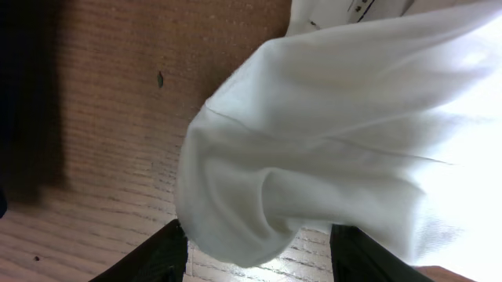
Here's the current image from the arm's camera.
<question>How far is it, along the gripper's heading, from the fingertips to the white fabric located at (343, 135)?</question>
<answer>2.3 cm</answer>
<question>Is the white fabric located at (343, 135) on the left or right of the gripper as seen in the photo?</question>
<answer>right</answer>
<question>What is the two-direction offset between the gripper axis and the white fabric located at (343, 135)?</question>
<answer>right 3.8 cm / up 2.9 cm</answer>
